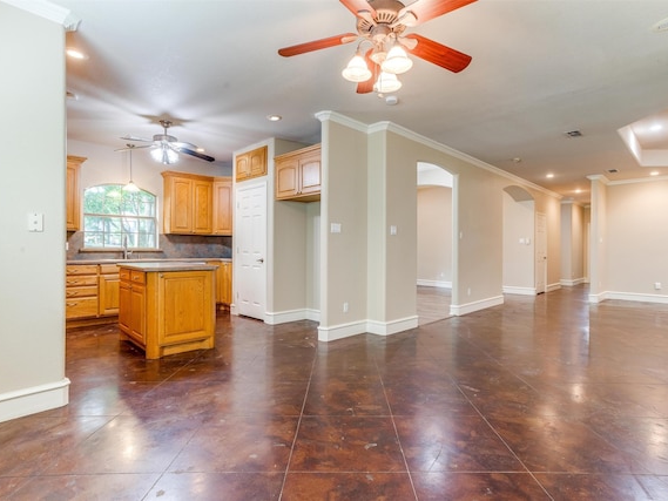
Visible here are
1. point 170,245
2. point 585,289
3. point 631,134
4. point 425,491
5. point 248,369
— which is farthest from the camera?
point 585,289

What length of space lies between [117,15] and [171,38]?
345 mm

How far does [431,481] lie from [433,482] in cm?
1

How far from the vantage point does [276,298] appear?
5126mm

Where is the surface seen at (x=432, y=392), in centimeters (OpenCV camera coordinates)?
(74, 107, 269)

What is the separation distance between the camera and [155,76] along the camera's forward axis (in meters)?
3.26

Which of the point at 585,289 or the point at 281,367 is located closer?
the point at 281,367

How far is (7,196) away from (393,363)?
3.13 m

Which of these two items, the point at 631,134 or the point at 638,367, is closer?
the point at 638,367

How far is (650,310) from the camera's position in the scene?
6.27 meters

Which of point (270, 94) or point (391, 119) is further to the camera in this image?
point (391, 119)

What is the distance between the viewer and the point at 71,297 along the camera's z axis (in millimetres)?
4839

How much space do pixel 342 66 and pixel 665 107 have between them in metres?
3.52

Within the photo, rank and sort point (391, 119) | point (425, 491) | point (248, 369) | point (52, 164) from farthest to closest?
point (391, 119), point (248, 369), point (52, 164), point (425, 491)

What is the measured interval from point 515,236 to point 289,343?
677 centimetres

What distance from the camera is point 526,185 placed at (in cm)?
785

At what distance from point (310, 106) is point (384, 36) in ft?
6.64

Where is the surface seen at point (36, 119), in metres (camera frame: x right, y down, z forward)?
(-1.90, -0.84, 2.33)

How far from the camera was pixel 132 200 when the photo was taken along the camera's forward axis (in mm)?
6171

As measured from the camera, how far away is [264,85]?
339 centimetres

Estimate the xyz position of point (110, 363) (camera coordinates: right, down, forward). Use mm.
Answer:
(-2076, 1051, 3377)

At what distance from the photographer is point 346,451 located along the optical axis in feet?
6.26

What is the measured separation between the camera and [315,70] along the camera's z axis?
3097 millimetres
